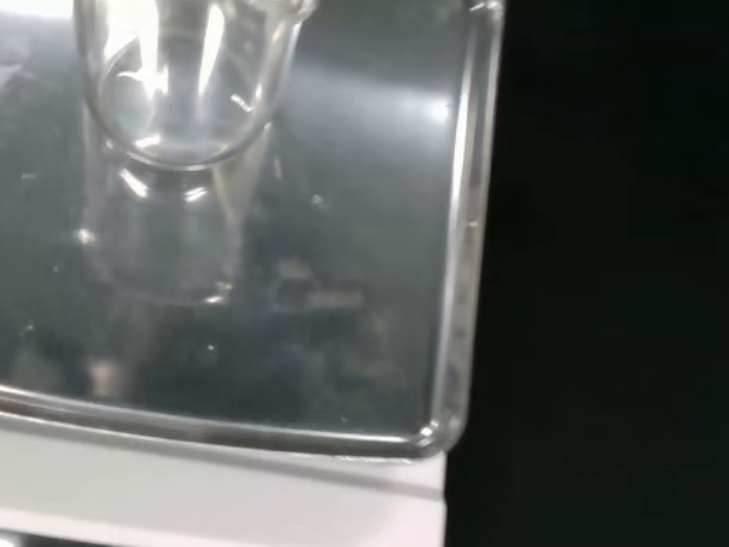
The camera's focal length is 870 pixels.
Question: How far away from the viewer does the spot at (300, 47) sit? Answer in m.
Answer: Roughly 0.248 meters.

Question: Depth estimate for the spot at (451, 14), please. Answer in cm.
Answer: Close to 26.5 centimeters.

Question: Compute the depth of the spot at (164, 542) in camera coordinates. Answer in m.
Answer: I'd say 0.202 meters.

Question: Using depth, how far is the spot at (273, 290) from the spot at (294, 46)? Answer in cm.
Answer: They're about 7.5 centimeters apart.

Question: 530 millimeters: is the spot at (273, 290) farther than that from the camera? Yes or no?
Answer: no

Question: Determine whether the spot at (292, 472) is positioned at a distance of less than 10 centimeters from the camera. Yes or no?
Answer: no

